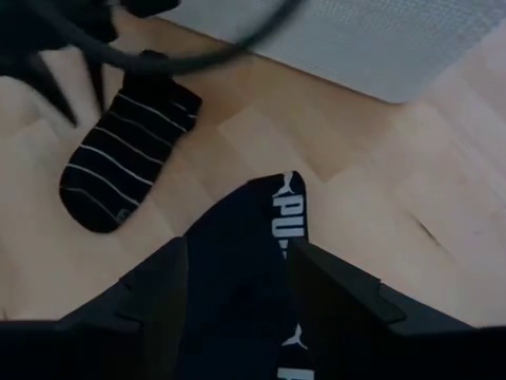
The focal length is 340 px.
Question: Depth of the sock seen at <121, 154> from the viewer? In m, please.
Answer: The depth is 0.305 m.

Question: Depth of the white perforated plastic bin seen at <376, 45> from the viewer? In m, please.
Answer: The depth is 0.263 m.

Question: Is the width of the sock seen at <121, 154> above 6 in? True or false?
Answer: false

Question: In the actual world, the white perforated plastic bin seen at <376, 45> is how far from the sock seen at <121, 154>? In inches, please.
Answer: Roughly 8.9 in in a straight line.

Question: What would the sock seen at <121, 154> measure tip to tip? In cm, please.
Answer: It comes to about 15.8 cm.

